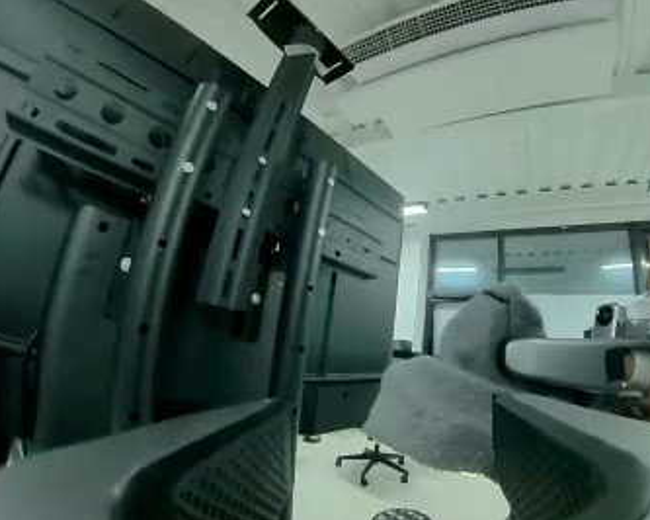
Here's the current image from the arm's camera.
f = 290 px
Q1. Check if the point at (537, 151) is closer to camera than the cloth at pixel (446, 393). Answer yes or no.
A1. no

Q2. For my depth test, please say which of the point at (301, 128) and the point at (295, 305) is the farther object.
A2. point at (301, 128)

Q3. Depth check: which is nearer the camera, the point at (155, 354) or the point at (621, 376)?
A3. point at (621, 376)

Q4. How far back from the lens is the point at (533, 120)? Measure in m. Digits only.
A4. 1.792

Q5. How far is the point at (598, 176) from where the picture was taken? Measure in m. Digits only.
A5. 2.132

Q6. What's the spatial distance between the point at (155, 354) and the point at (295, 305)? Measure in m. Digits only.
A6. 0.201

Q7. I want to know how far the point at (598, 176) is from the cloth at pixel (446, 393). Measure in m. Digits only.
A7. 3.472

